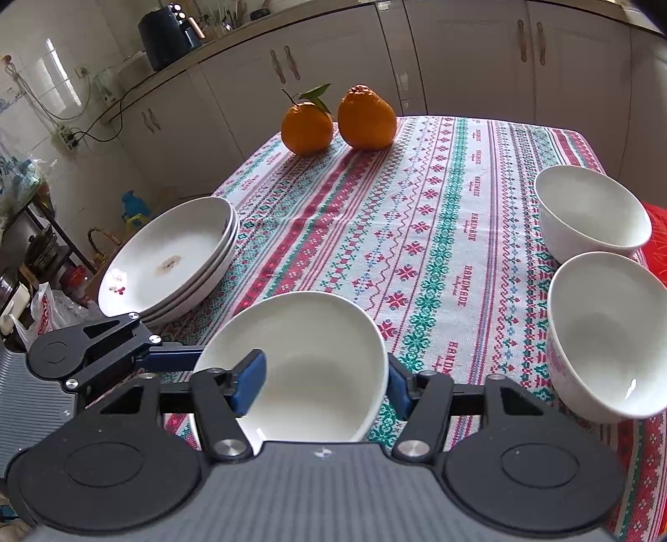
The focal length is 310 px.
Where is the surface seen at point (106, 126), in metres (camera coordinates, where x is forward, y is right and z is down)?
(1.312, -1.268, -0.935)

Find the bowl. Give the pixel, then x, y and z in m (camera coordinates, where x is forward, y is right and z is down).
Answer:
(313, 355), at (0.164, -0.005, 0.037)

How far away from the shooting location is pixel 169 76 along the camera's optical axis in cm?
101.5

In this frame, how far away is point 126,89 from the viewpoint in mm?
1202

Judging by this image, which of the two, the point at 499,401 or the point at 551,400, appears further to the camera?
the point at 551,400

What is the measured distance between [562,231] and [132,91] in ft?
5.723

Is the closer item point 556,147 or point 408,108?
point 556,147

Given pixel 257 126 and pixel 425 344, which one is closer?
pixel 425 344

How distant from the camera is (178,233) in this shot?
0.361 meters

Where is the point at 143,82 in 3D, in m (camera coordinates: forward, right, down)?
(1.076, -0.875, -0.993)

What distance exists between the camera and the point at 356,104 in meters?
0.348

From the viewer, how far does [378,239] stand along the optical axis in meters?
0.280

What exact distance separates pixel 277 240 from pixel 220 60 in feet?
3.585

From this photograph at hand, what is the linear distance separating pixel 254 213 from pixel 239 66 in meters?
0.969

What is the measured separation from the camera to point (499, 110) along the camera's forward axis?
768 mm

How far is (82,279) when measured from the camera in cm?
115.7

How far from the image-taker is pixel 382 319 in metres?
0.222

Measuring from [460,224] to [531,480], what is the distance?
0.258 meters
